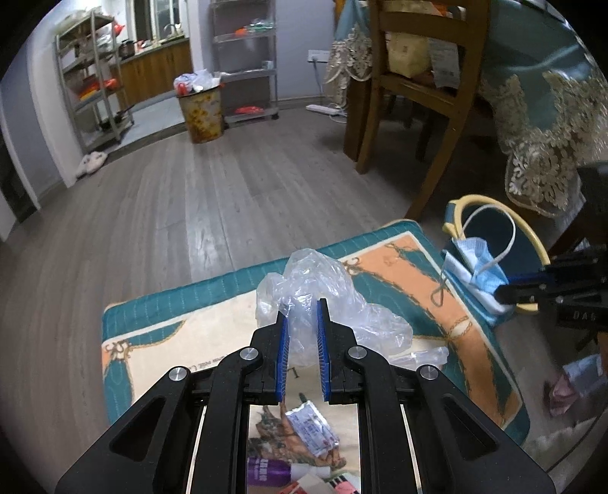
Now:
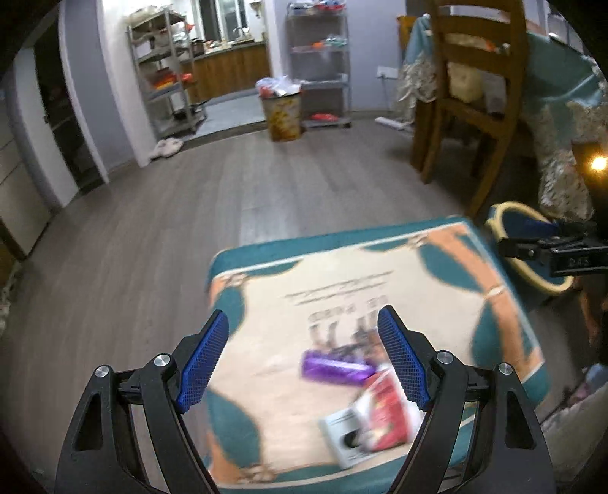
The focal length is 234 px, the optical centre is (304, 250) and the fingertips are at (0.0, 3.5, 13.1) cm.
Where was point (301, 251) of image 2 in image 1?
[187, 307]
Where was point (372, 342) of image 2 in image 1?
[284, 433]
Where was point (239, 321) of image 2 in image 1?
[129, 404]
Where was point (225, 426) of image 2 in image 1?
out of view
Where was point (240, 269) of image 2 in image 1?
[123, 336]
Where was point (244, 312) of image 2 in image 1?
[131, 394]
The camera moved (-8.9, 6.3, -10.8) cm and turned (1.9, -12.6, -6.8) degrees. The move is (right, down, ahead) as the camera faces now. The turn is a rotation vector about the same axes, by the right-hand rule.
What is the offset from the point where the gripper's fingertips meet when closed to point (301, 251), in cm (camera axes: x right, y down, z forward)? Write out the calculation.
In image 1: (187, 307)
Lens distortion: too large to triangulate
Estimated depth ≈ 38.9 cm
Right of the camera = (x − centre x) × depth / focal length = (301 − 304) × 38.9 / 234 = -0.5 cm
Down from the camera = (y − centre y) × depth / focal length = (251 − 250) × 38.9 / 234 = 0.2 cm
From the fingertips = (right, down, depth) − fingertips = (-0.5, 0.2, 38.9) − (0.0, 3.5, 13.1) = (-0.5, -3.3, 25.8) cm
Between the fingers? no
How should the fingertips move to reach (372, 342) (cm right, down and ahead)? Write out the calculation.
In image 1: (284, 433)
Lens distortion: too large to triangulate
Estimated depth ≈ 28.4 cm
Right of the camera ≈ 9.0 cm
Down from the camera ≈ 12.2 cm
From the fingertips = (right, down, depth) − fingertips = (9.0, 12.2, 28.4) − (0.0, 3.5, 13.1) = (9.0, 8.7, 15.3) cm
Between the fingers? no
